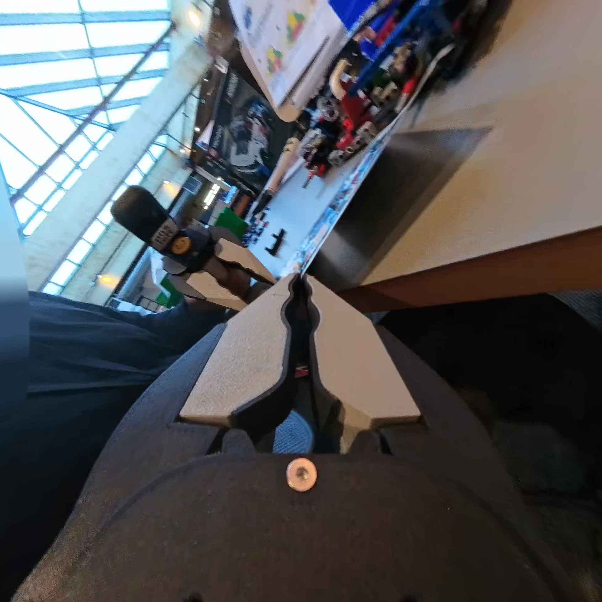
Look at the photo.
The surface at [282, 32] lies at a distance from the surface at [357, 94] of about 20.3 in.
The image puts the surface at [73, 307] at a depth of 14.5 in.
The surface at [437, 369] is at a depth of 8.5 in.
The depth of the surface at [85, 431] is 9.3 in.
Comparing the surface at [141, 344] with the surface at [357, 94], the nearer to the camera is the surface at [357, 94].
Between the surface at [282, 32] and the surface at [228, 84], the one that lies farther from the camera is the surface at [228, 84].
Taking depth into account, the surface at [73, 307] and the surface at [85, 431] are 8.5 in apart.
